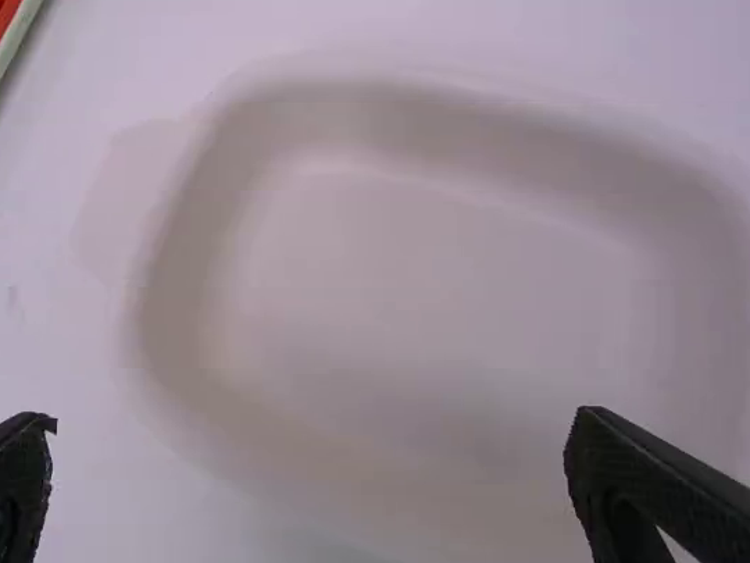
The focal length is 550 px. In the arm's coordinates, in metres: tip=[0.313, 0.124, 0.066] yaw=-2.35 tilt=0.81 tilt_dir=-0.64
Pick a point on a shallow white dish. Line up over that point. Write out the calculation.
Shallow white dish: at (407, 266)
Spot straight below the gripper: (356, 439)
Offset right in the image ≈ 0.022 m
Offset up in the image ≈ 0.061 m
Image right, in the arm's axes = (cos(yaw), sin(yaw)) = (cos(-2.35), sin(-2.35)) = (-0.703, -0.711)
Image up, in the arm's axes = (-sin(yaw), cos(yaw)) = (0.711, -0.703)
Move = offset right × image right + offset up × image up = 0.022 × (-0.703, -0.711) + 0.061 × (0.711, -0.703) = (0.028, -0.059) m
New position = tip + move = (0.313, 0.124) + (0.028, -0.059) = (0.341, 0.065) m
Length of the move = √(0.028² + (-0.059)²) = 0.065 m
Lined up before the move (within 0.02 m)? 0.065 ≥ 0.02, so no
